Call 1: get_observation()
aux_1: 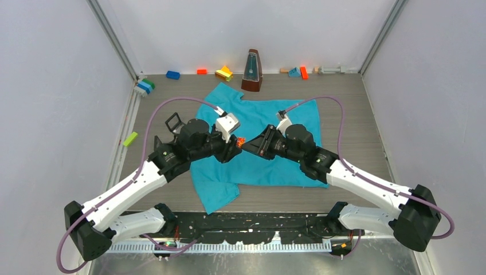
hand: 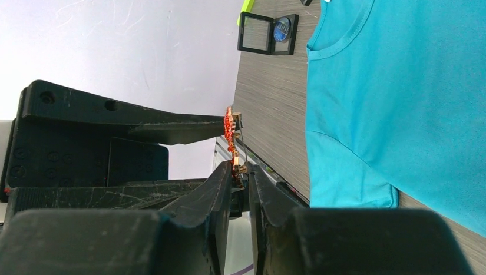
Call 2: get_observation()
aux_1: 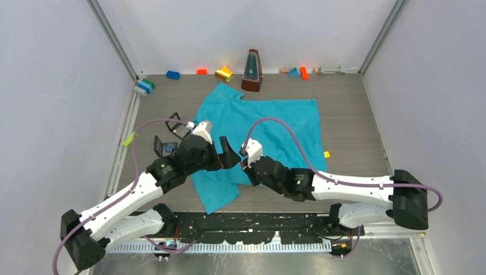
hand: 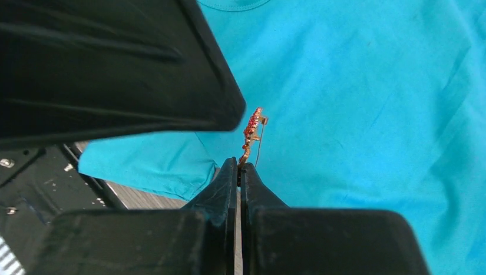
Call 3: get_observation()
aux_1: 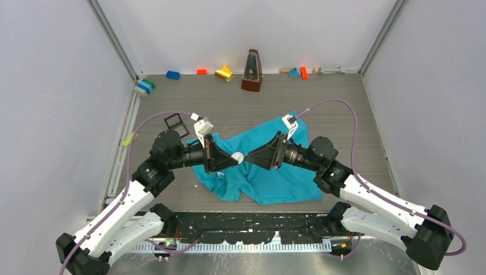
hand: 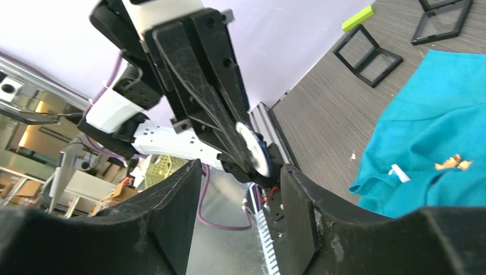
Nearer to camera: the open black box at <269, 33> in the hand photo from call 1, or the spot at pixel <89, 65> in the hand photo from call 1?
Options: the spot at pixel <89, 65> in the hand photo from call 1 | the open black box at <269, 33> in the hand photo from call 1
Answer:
the open black box at <269, 33> in the hand photo from call 1
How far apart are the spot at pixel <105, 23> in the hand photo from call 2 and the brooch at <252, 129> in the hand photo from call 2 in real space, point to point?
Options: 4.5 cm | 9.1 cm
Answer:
9.1 cm
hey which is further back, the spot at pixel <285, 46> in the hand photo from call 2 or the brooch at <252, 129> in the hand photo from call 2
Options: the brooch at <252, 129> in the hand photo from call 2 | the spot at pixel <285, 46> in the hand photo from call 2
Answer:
the spot at pixel <285, 46> in the hand photo from call 2
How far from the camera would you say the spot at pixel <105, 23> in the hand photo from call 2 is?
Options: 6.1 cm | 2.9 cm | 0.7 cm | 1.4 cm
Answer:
6.1 cm
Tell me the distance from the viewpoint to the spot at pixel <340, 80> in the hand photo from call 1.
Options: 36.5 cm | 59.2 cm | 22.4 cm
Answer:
36.5 cm
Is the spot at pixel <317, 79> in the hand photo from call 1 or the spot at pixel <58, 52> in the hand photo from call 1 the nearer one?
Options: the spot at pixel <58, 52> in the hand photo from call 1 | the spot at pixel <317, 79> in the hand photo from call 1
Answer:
the spot at pixel <317, 79> in the hand photo from call 1
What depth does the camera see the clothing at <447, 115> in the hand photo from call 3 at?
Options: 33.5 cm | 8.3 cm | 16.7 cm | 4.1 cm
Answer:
33.5 cm
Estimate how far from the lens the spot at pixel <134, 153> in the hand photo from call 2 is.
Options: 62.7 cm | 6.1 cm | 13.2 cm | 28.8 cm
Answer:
28.8 cm
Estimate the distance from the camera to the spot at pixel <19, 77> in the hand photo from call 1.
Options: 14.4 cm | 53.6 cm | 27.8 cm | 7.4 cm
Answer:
53.6 cm
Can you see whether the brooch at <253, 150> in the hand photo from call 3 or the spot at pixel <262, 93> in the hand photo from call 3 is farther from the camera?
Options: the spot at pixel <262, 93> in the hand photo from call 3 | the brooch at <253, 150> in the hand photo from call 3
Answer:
the spot at pixel <262, 93> in the hand photo from call 3
